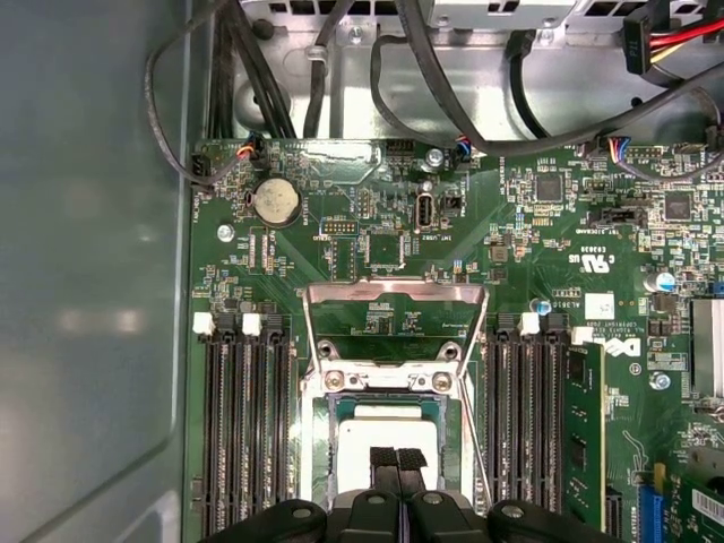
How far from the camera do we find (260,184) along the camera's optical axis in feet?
0.654

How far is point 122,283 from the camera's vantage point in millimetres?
154

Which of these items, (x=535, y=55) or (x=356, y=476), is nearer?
(x=356, y=476)

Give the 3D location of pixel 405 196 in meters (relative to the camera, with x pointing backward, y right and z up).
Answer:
(-0.203, 0.020, 0.037)

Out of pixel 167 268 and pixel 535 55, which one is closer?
pixel 167 268

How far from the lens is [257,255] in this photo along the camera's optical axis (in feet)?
0.667

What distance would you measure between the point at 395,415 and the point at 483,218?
3.76 inches

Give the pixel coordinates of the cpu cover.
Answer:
(396, 292)

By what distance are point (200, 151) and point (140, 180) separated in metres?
0.048

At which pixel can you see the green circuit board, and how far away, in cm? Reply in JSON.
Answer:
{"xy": [373, 242], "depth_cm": 20.3}

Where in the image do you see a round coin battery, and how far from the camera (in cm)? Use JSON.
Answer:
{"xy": [274, 203], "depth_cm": 19.9}

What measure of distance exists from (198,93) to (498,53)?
0.147m

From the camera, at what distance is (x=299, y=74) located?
0.737ft

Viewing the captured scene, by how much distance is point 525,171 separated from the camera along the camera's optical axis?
0.665 ft

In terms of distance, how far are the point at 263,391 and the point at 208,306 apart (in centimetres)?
4.6

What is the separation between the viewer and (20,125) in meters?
0.107

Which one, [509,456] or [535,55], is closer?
[509,456]

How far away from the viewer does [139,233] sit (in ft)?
0.543

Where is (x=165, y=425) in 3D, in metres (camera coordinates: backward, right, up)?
(-0.186, -0.082, -0.062)

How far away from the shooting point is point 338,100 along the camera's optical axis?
0.221m
